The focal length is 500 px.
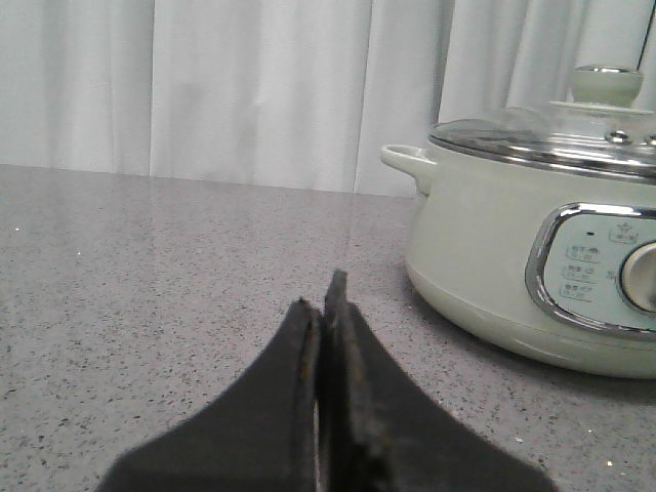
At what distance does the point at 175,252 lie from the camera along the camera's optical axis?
48.3cm

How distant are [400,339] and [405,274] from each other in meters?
0.13

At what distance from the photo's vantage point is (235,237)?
540 mm

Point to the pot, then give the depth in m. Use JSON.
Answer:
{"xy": [532, 256], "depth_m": 0.298}

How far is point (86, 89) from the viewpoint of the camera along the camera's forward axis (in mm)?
742

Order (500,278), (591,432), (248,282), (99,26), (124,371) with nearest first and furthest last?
(591,432) → (124,371) → (500,278) → (248,282) → (99,26)

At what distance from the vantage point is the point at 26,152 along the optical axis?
774 millimetres

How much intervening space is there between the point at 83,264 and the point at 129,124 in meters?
0.37

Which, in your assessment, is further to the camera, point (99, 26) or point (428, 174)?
point (99, 26)

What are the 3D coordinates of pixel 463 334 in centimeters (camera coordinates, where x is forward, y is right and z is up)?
(36.7, 9.8, -8.1)

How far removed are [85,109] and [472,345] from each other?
660 millimetres

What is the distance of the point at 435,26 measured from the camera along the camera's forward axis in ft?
2.37

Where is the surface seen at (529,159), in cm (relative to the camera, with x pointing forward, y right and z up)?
(29.8, 11.8, 3.8)

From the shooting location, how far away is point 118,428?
0.813 ft

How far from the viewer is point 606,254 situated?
0.28m

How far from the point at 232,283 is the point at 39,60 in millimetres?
533

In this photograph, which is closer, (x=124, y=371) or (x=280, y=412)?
(x=280, y=412)

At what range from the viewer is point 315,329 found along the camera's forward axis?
0.374 ft
